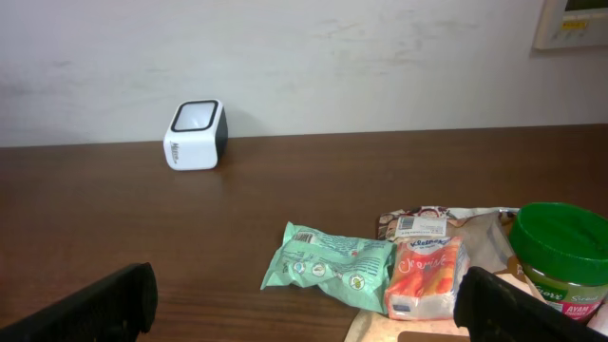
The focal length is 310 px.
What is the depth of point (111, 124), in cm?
66.0
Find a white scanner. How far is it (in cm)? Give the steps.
Location: (196, 135)
Endpoints: (164, 134), (227, 134)
Apparent size = 227 - 164 = 63 px
Real size: about 11.0 cm
Distance from the camera = focal length * real size / apparent size = 310 * 11.0 / 63 = 54.1 cm
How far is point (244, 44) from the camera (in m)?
0.55
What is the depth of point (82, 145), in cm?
67.0
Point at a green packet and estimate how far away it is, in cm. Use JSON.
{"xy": [327, 269], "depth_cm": 26.3}
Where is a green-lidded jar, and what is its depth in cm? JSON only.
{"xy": [562, 249], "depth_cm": 20.7}
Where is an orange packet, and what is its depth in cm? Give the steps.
Location: (425, 278)
Endpoints: (417, 319), (437, 238)
Apparent size = sqrt((437 - 417)^2 + (319 - 238)^2) = 83 px
Real size: about 6.6 cm
Distance from the camera = focal length * real size / apparent size = 310 * 6.6 / 83 = 24.7 cm
